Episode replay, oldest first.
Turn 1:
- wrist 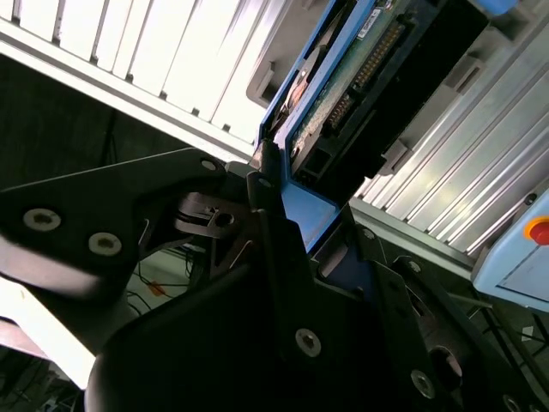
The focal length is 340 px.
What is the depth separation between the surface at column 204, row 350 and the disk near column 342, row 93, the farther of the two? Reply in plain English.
Roughly 6.1 centimetres.

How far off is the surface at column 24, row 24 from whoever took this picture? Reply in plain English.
Estimated at 34.6 centimetres.

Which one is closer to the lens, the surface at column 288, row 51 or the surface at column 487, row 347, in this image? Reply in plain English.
It looks like the surface at column 487, row 347 is nearer.

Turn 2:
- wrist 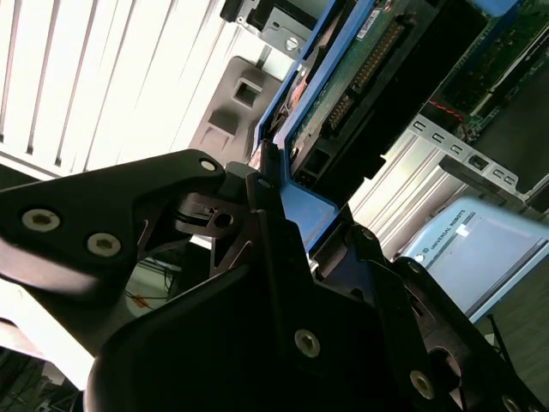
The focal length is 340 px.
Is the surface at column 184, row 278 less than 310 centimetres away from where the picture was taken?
yes

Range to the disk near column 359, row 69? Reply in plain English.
The depth is 12.0 centimetres.

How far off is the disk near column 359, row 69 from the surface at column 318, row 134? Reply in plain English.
Approximately 2.7 centimetres.

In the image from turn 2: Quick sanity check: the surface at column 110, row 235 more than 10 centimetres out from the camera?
no

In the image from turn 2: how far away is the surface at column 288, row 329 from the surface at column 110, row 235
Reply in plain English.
Close to 4.2 centimetres.

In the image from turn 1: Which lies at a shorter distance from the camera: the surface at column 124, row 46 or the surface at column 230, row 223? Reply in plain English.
The surface at column 230, row 223 is in front.

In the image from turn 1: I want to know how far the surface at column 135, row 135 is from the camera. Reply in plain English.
Approximately 126.4 centimetres.

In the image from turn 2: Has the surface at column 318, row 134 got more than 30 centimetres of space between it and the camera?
no

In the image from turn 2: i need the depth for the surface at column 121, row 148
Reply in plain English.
Its depth is about 48.8 centimetres.

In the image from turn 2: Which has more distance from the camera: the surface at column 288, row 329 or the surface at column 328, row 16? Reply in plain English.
The surface at column 328, row 16 is further away.

